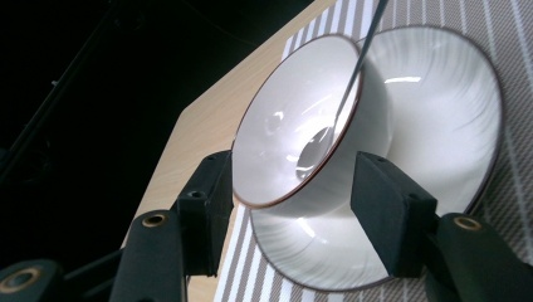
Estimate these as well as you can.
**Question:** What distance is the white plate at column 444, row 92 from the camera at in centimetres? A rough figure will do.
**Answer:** Approx. 16cm.

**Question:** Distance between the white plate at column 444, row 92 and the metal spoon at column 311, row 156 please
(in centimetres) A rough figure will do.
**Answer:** Approx. 9cm.

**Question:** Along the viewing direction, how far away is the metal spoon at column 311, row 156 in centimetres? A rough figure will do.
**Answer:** Approx. 20cm.

